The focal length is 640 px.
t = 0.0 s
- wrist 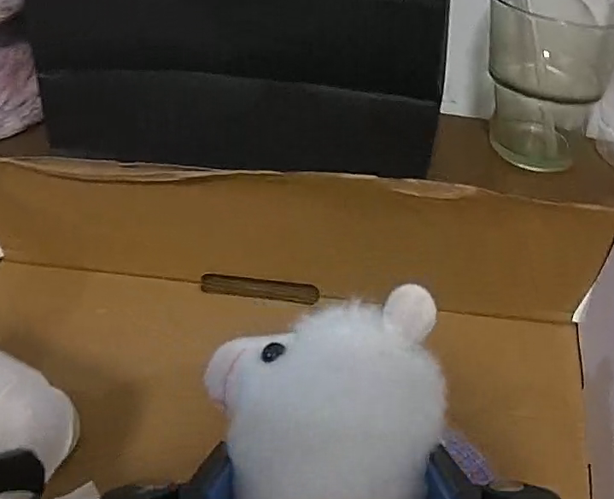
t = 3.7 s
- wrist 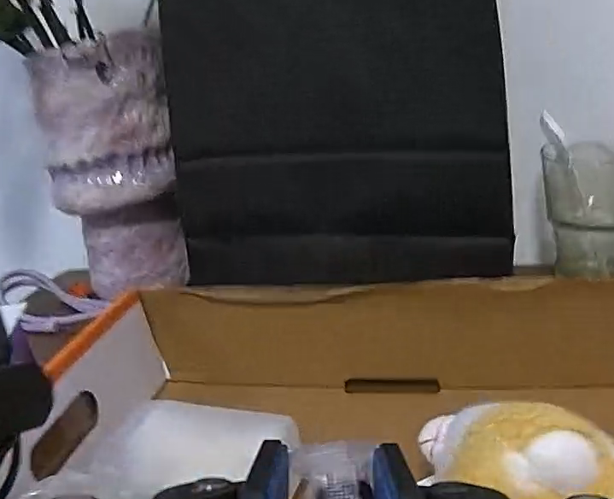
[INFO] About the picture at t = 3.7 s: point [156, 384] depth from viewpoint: 41.2 cm
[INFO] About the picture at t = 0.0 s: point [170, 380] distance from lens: 27.5 cm
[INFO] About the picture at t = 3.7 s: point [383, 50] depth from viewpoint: 41.7 cm
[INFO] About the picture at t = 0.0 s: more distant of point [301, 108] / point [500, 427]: point [301, 108]
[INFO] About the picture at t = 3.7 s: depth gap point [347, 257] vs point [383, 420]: 11.9 cm
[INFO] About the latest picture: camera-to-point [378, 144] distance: 44.0 cm
